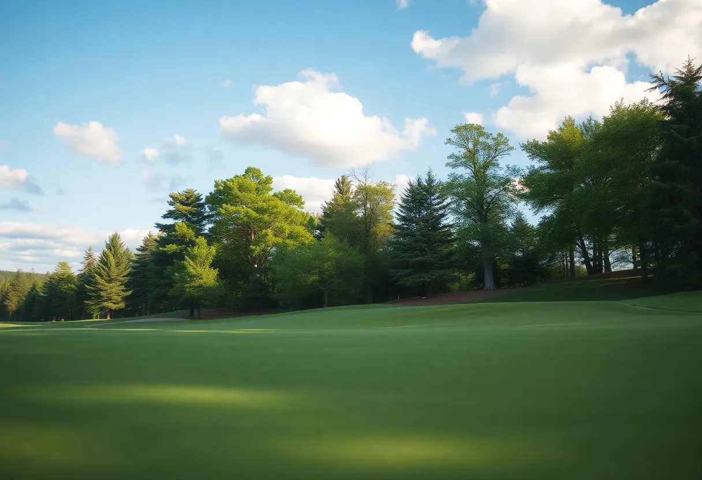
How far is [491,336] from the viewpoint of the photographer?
7.02m

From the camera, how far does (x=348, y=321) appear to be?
1750 cm

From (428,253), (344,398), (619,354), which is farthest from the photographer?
(428,253)

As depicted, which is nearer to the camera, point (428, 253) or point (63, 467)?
point (63, 467)

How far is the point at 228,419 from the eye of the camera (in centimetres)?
225

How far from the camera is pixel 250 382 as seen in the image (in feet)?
10.9

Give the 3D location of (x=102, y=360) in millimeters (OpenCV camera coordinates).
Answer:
(-2729, 1328, 4570)

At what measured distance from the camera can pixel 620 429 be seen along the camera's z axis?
77.9 inches

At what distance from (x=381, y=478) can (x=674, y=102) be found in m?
28.5

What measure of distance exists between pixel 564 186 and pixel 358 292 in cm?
1809

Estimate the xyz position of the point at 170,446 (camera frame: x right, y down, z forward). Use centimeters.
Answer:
(-79, 91, 183)

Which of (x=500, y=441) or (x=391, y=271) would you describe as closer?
(x=500, y=441)

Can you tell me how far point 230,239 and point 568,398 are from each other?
41.3m

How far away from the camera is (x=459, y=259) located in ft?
119

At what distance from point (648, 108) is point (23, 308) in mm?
90942

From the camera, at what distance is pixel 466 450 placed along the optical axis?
1.78 metres

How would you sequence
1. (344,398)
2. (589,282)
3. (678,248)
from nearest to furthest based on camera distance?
(344,398) → (678,248) → (589,282)

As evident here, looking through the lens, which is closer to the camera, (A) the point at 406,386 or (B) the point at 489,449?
(B) the point at 489,449

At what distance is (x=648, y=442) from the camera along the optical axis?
1.80 metres

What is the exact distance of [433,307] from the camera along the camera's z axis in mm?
19422

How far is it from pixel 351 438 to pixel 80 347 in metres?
5.84

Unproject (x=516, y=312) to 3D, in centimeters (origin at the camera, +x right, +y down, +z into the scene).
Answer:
(597, 264, 1502)

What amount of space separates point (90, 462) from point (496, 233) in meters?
33.4
